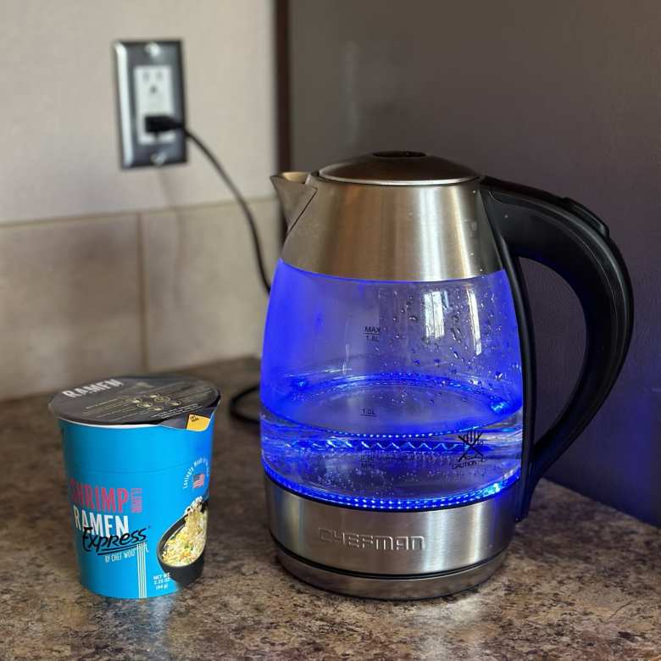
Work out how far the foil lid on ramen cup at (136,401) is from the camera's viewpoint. 35.6in
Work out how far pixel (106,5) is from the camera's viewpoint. 46.7in
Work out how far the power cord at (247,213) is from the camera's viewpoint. 50.4in
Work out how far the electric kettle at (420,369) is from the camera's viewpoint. 35.4in
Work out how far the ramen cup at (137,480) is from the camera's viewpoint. 34.7in
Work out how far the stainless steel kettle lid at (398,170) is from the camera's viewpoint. 34.4in
